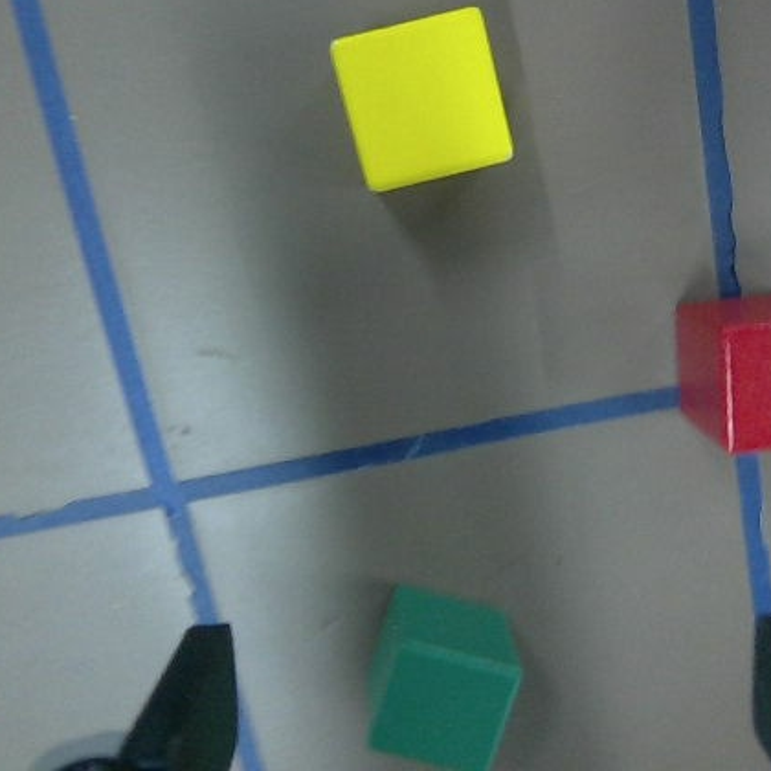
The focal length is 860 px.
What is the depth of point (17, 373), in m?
0.331
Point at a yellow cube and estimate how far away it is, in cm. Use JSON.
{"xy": [419, 81], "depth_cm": 27.0}
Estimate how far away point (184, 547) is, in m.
0.355
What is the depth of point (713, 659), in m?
0.385
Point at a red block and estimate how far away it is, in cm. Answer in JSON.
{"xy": [766, 362], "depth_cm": 29.5}
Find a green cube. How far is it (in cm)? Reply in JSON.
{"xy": [446, 670], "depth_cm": 32.5}
